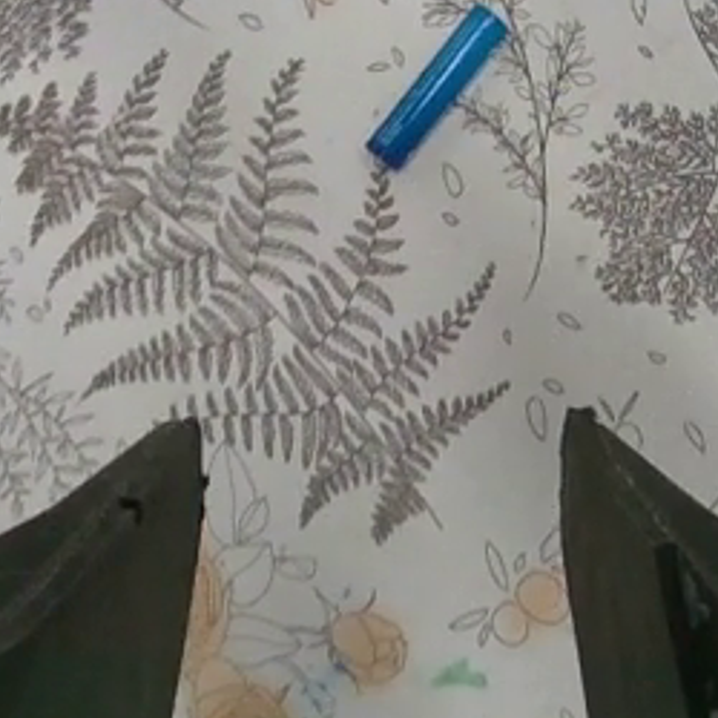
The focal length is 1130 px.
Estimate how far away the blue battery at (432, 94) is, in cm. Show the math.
Real size ~ 4.2 cm
Edges: (382, 159), (493, 16)
Size in the image = sqrt((493 - 382)**2 + (159 - 16)**2) = 181 px
Depth = focal length * real size / size in the image = 1130 * 4.2 / 181 = 26.2 cm
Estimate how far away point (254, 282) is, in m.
0.282
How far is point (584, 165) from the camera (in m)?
0.263
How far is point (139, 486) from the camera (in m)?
0.117
